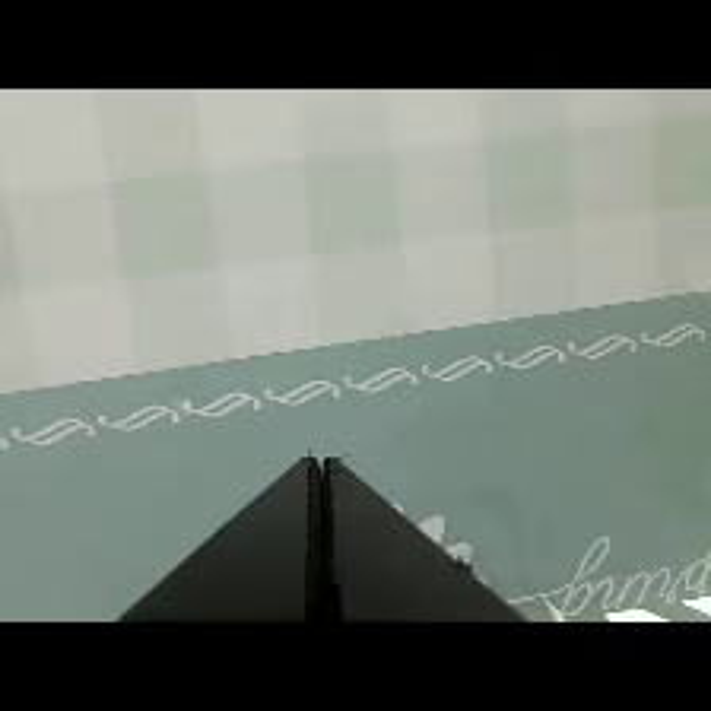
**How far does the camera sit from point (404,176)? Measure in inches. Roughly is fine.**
13 inches

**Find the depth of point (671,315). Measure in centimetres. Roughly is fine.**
36 centimetres

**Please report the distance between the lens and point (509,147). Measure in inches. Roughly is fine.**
13 inches

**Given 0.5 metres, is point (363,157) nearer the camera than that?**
Yes

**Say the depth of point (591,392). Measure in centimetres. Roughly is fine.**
35 centimetres

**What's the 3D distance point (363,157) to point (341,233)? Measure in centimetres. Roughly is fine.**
3 centimetres

